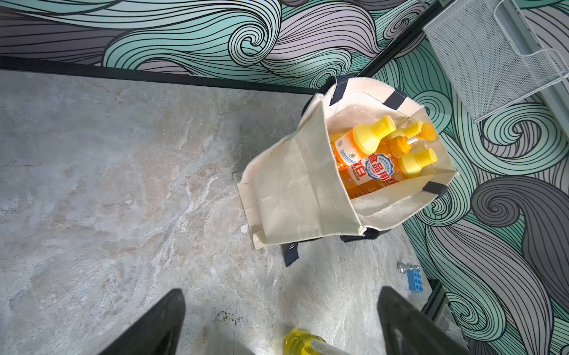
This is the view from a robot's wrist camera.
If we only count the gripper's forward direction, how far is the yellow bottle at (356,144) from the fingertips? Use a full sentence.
The approach depth from the fingertips to the yellow bottle at (356,144) is about 277 mm.
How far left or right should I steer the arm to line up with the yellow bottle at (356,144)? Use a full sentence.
The TCP must translate sideways to align with the yellow bottle at (356,144), by 134 mm to the right.
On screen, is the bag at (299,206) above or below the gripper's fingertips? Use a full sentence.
The bag at (299,206) appears above the gripper's fingertips in the image.
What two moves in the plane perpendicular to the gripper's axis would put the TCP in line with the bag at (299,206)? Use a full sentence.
The in-plane displacement from the gripper axis to the bag at (299,206) amounts to 25 mm to the right and 65 mm down.
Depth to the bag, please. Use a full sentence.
In this image, the depth of the bag is roughly 274 mm.
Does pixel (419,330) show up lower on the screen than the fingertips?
Yes.
